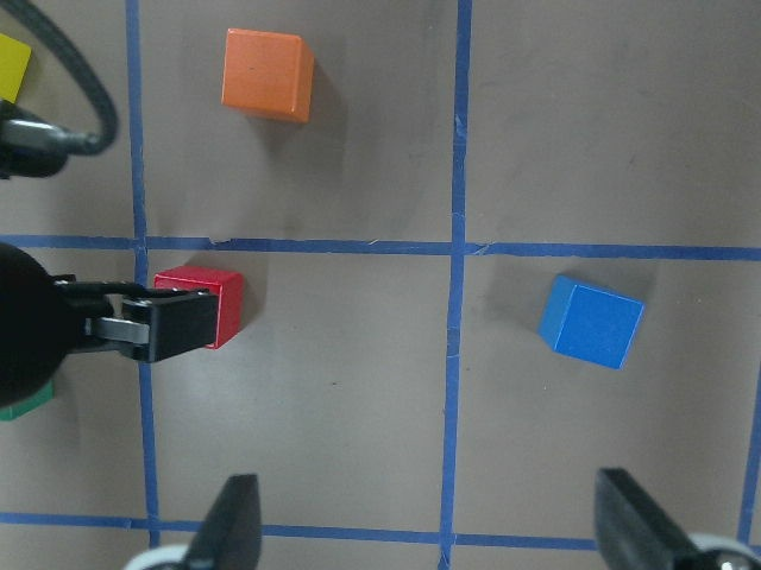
The gap from the gripper tips to the red block is around 275 mm.
